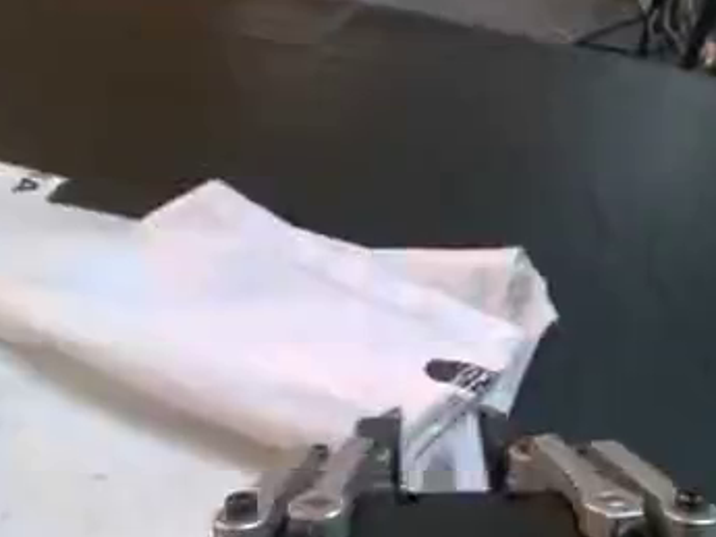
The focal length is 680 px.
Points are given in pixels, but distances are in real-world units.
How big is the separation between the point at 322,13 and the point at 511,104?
0.665 ft

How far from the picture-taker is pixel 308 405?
240mm

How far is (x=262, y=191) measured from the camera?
39.1cm

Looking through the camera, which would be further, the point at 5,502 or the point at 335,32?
the point at 335,32

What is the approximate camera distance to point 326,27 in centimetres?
56.2

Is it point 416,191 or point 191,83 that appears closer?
point 416,191

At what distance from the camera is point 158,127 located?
0.439 meters

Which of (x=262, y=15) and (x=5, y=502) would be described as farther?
(x=262, y=15)

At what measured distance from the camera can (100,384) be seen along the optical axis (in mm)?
264

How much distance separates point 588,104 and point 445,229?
193 mm

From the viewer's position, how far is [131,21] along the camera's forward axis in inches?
21.92

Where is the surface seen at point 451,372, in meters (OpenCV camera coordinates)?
(0.036, 0.039, 0.257)

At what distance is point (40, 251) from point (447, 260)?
0.189 meters

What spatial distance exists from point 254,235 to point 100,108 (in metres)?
0.183

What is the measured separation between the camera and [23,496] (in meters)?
0.232

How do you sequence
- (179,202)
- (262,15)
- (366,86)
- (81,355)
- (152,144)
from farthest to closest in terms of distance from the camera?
(262,15)
(366,86)
(152,144)
(179,202)
(81,355)

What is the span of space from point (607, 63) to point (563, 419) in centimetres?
36.8

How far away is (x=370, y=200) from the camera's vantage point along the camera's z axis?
388 millimetres

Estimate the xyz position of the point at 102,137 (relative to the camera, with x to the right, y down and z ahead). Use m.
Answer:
(-0.155, -0.080, 0.426)

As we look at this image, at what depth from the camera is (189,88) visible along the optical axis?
478 mm

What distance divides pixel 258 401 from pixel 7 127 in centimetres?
29.3

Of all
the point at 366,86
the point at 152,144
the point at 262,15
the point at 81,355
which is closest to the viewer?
the point at 81,355

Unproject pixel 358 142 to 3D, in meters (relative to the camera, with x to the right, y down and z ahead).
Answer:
(0.001, -0.081, 0.434)
